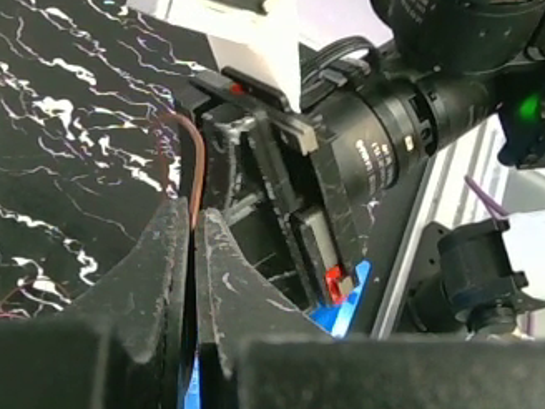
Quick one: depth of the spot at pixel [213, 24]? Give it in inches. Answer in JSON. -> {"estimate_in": 8.9}
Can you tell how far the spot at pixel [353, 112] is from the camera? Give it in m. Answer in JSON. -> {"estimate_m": 0.277}
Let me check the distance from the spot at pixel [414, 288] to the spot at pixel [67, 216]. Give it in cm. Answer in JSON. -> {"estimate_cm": 35.2}
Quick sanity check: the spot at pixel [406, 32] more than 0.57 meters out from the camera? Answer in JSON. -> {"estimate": false}
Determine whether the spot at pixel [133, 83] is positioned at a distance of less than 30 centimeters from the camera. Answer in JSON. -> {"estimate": false}
